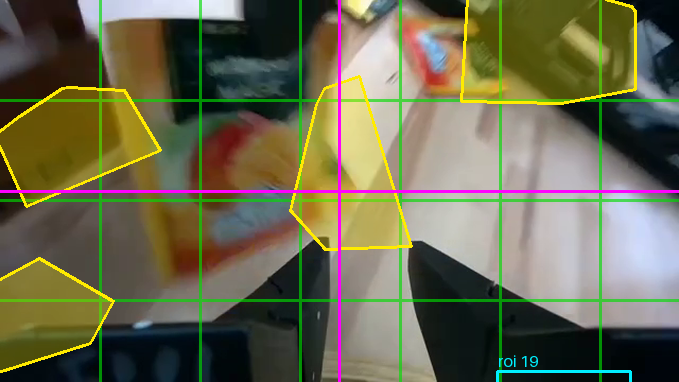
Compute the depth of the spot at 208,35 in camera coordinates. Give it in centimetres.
Approx. 8 cm

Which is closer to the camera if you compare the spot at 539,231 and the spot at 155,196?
The spot at 155,196

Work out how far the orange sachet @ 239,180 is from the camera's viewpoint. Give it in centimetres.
Approx. 10 cm

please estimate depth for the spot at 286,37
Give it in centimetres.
Approx. 9 cm

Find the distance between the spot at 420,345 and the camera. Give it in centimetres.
Approx. 14 cm

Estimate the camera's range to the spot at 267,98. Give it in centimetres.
Approx. 10 cm

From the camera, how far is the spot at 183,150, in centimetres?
Approx. 9 cm

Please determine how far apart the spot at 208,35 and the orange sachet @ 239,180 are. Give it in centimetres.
Approx. 4 cm

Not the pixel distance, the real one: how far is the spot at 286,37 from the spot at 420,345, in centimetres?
Approx. 12 cm

